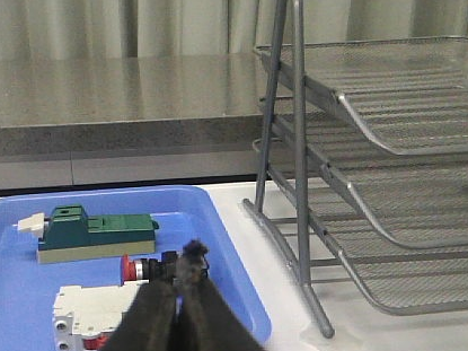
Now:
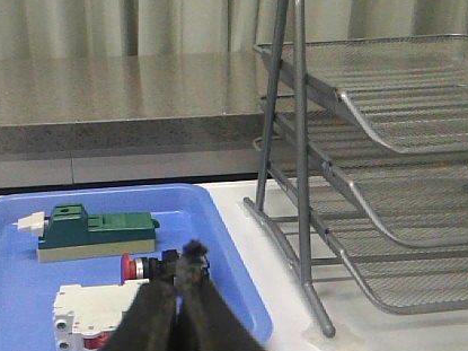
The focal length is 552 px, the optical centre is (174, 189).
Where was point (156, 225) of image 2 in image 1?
[155, 226]
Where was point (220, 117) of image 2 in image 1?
[219, 119]
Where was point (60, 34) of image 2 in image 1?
[60, 36]
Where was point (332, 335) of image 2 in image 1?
[330, 336]
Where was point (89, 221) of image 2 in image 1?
[89, 223]
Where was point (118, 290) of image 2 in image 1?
[118, 291]
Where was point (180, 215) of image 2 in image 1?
[180, 216]
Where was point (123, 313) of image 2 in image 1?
[123, 313]
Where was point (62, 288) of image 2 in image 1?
[62, 289]
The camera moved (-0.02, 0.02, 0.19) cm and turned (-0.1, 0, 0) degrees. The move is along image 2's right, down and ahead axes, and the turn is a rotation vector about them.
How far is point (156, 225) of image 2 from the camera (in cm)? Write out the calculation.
Match in image 1: (155, 226)
Lens distortion: small
With the camera's turn undone = (155, 226) rotated by (0.1, 0, 0) degrees = (155, 225)
Parallax in x = 155 - 156 = -1 px, too small to triangulate
Estimated depth ≈ 59.3 cm
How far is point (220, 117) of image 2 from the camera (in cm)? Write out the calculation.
Match in image 1: (219, 119)
Lens distortion: small
With the camera's turn undone = (219, 119) rotated by (0.1, 0, 0) degrees = (219, 118)
Parallax in x = 219 - 220 = -1 px, too small to triangulate
Estimated depth ≈ 73.8 cm
